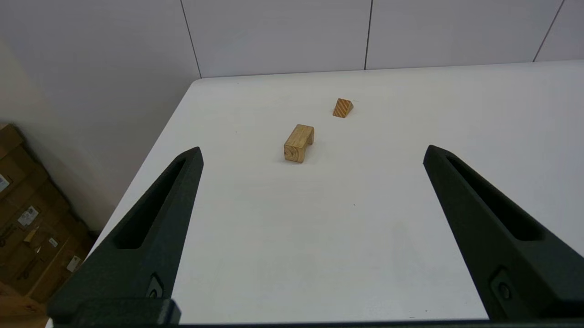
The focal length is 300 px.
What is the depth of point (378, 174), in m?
0.427
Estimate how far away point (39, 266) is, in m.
0.989
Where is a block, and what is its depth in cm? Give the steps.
Position in the image: (301, 138)
Endpoints: (289, 160), (307, 125)
Span in the image = sqrt((307 - 289)**2 + (160 - 125)**2) = 39 px
Real span ~ 6.4 cm
Depth = focal length * real span / span in the image = 300 * 6.4 / 39 = 49.2 cm
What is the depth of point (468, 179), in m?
0.102
